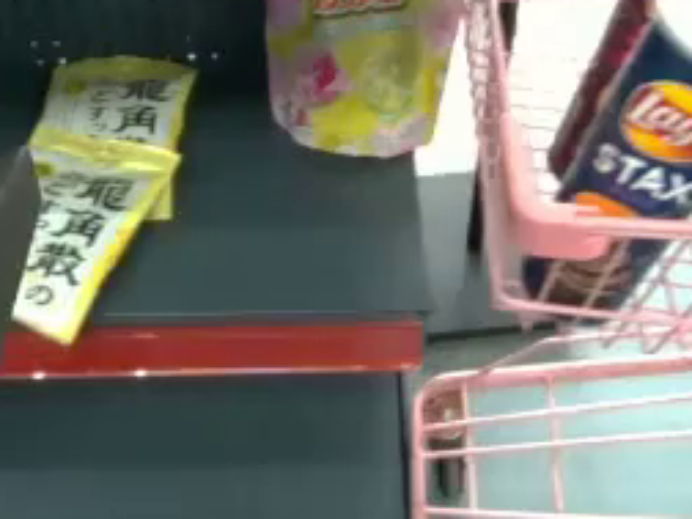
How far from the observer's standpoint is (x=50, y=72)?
821 mm

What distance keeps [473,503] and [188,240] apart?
0.55 meters

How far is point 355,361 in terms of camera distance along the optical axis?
2.240ft

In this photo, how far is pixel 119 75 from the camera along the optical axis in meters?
0.80

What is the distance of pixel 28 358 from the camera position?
65.4 centimetres

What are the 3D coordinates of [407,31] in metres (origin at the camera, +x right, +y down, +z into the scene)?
(0.046, -0.178, 0.697)

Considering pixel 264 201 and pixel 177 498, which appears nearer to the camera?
pixel 264 201

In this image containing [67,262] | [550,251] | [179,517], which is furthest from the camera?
[179,517]

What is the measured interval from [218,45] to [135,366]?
311mm

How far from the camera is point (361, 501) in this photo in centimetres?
98.0

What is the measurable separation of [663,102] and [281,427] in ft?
2.29

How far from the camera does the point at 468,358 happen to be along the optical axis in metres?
1.21

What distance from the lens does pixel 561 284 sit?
51.3 cm

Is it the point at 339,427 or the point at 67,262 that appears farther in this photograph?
the point at 339,427

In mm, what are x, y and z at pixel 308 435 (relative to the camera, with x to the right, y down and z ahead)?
(-45, 197, 1020)

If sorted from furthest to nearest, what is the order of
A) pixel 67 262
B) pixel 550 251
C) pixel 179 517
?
pixel 179 517, pixel 67 262, pixel 550 251

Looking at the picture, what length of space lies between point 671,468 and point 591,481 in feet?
0.35

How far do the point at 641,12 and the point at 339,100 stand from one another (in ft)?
0.92

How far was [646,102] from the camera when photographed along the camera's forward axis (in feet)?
1.38

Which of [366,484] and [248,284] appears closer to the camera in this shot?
[248,284]

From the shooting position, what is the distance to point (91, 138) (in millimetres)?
741

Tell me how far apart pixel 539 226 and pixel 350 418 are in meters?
0.62

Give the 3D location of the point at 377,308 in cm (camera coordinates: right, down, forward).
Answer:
(2.1, 3.6, 66.8)
